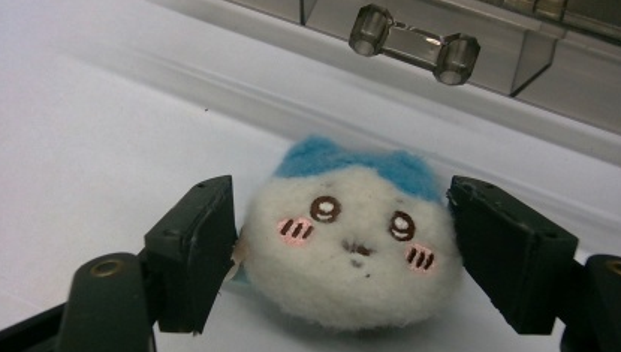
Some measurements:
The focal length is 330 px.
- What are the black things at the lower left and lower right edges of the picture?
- Your gripper's fingers
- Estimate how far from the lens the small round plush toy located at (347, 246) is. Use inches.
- 3 inches.
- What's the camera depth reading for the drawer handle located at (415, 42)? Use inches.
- 4 inches.
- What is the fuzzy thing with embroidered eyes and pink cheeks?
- A plush toy
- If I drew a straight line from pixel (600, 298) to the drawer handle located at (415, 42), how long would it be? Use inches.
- 3 inches.
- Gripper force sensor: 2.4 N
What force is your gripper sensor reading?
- 2.4 N
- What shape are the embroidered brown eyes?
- Round
